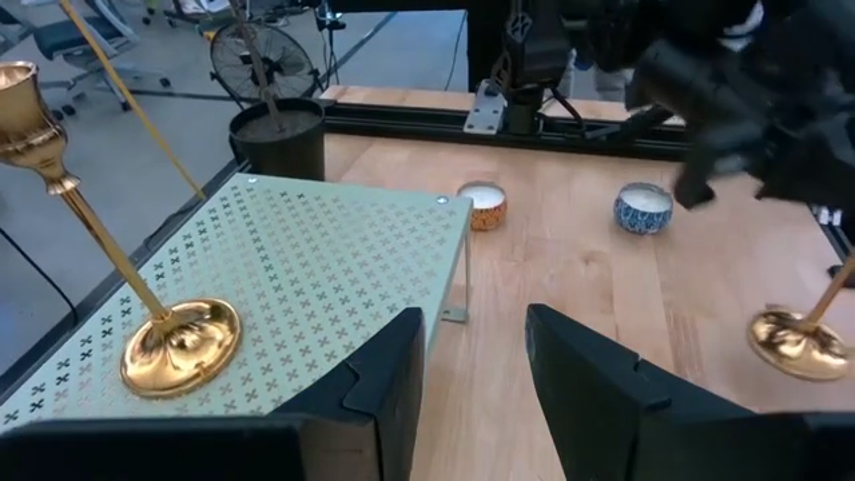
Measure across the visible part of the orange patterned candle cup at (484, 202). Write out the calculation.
Physical size: about 6.0 cm
Endpoints: (476, 182), (495, 226)
Size in pixels = sqrt((495 - 476)^2 + (226 - 182)^2) = 48 px
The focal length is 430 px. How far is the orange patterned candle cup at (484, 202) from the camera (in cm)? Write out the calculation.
Depth = focal length * physical size / size in pixels = 430 * 6.0 / 48 = 53.8 cm
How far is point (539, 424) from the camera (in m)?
0.34
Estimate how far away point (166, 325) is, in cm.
23.3
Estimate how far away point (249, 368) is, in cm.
23.9
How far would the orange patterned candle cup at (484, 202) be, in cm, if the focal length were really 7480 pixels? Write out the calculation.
Depth = focal length * physical size / size in pixels = 7480 * 6.0 / 48 = 935.0 cm
